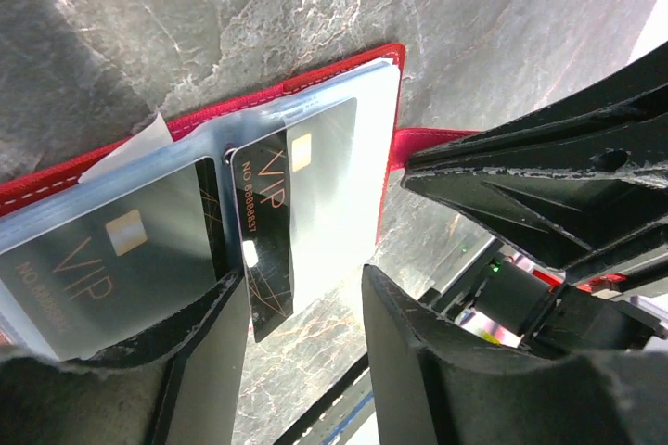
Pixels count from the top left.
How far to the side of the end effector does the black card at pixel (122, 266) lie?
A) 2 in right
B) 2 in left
B) 2 in left
